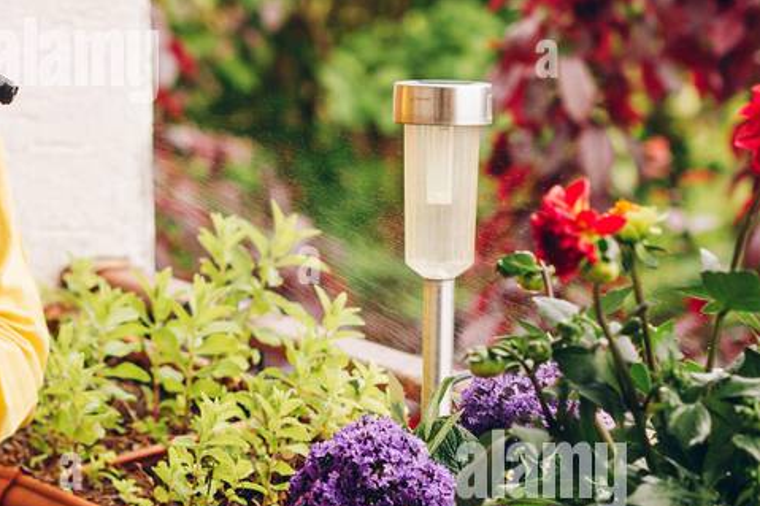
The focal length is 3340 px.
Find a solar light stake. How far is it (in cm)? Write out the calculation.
Position in the image: (438, 202)
Opposite edges: (426, 413), (443, 83)
Span in pixels = sqrt((443 - 426)^2 + (413 - 83)^2) = 330 px
Physical span: about 24.1 cm
Distance from the camera = focal length * physical span / span in pixels = 3340 * 24.1 / 330 = 243.9 cm
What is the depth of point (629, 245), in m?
2.146
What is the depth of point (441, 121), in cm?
240.0
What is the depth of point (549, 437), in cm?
217.0
